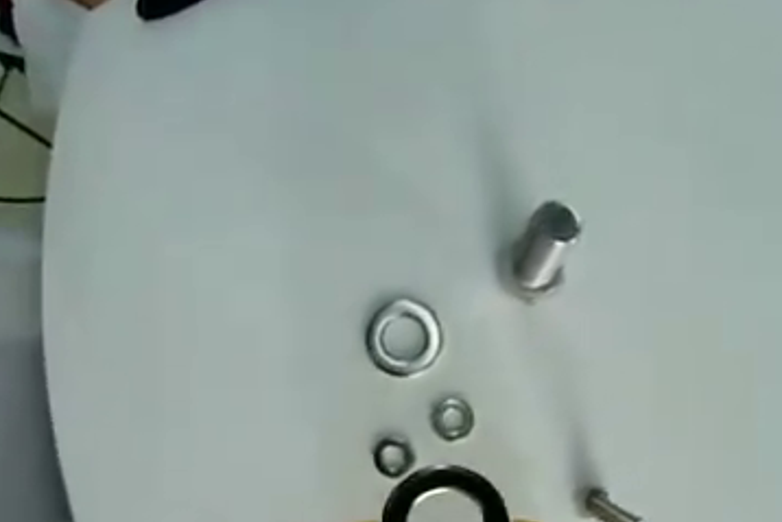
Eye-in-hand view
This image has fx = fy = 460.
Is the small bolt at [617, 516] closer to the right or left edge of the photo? right
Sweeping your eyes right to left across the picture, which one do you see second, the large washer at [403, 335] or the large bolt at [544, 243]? the large washer
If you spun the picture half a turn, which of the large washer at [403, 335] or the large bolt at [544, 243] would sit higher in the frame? the large washer
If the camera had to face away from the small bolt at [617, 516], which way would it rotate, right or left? left
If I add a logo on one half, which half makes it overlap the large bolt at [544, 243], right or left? right
